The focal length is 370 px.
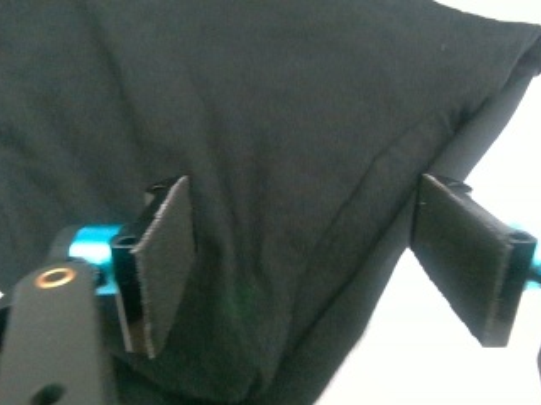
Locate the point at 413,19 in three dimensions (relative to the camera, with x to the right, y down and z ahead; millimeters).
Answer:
(75, -96, 192)

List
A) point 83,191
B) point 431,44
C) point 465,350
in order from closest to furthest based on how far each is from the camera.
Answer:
1. point 465,350
2. point 83,191
3. point 431,44

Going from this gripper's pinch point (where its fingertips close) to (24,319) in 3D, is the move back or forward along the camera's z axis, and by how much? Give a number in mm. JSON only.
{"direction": "back", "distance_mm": 55}

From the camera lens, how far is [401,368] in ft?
0.35

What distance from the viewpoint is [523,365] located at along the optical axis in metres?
0.10

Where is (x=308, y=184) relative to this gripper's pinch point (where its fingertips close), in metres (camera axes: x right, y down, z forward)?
(0.009, -0.014, 0.049)

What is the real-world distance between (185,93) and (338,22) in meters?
0.09

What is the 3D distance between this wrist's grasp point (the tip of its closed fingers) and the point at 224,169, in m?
0.07

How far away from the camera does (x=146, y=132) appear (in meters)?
0.17

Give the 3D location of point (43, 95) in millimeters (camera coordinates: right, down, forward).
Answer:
(-111, -53, 178)

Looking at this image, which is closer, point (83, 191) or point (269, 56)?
point (83, 191)

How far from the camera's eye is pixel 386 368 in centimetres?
10.7

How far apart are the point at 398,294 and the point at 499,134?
0.09m

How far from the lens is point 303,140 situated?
17.0cm

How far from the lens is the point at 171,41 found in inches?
7.53

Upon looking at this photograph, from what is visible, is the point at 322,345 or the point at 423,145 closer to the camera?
the point at 322,345

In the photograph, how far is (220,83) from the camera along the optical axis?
0.591ft

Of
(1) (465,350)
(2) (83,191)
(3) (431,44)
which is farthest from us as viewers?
(3) (431,44)

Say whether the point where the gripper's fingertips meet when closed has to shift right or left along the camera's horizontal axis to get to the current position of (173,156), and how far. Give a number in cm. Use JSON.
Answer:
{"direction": "left", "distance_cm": 5.1}

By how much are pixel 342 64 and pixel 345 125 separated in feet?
0.11

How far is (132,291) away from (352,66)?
15.3 centimetres

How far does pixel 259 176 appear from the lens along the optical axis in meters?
0.17

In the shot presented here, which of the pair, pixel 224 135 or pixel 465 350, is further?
pixel 224 135

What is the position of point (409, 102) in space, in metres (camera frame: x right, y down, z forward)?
(0.064, -0.046, 0.170)

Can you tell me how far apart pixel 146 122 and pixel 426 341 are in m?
0.14

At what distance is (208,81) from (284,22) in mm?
54

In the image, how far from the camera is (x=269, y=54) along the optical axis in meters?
0.19
